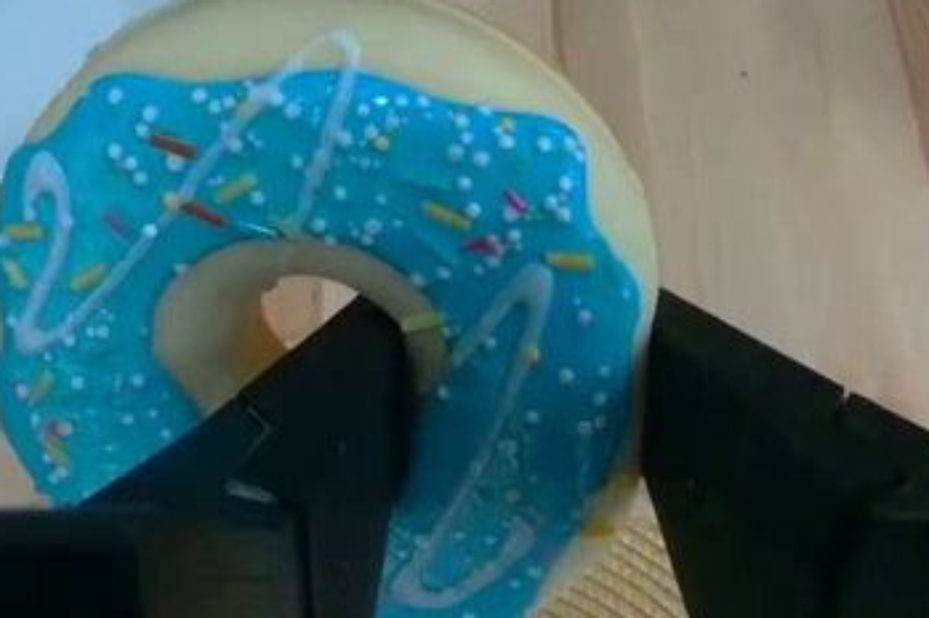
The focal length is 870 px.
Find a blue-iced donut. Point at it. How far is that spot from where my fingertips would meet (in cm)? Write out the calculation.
Where the fingertips would meet: pixel (533, 333), depth ≈ 10.9 cm
Blue-iced donut: pixel (307, 131), depth ≈ 8.4 cm
Forward = object depth − fingertip depth = 8.4 − 10.9 = -2.5 cm
Right of the fingertips ≈ -2.4 cm
Down from the fingertips ≈ -2.4 cm
Straight-line distance = √(forward² + right² + down²) = √((-2.5)² + (-2.4)² + (-2.4)²) = 4.2 cm
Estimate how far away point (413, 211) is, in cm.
8.5
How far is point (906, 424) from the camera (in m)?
0.072
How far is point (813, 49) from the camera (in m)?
0.364
